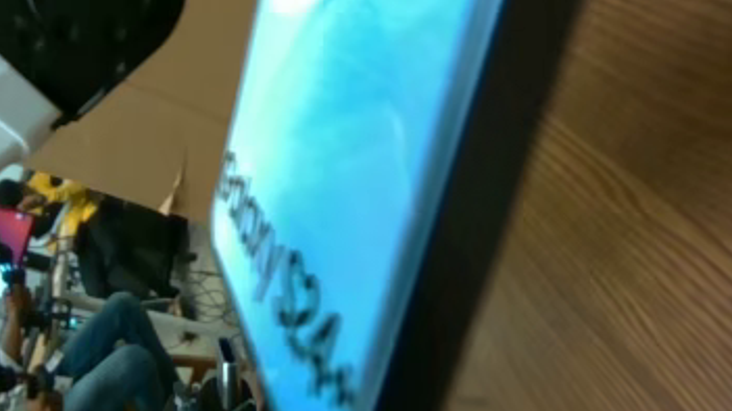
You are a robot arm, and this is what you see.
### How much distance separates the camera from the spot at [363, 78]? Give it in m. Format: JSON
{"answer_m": 0.067}

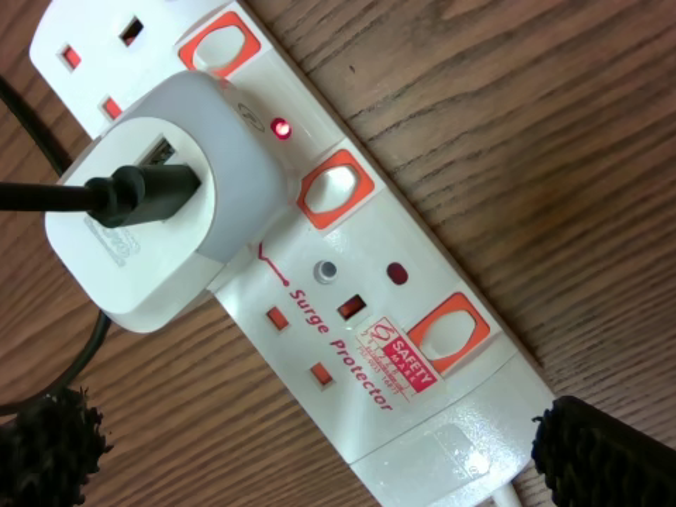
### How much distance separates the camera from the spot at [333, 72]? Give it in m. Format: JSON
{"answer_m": 0.152}

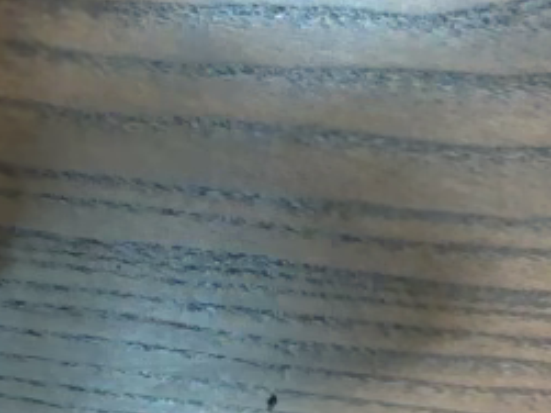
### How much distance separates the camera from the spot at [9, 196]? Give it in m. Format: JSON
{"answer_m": 0.109}

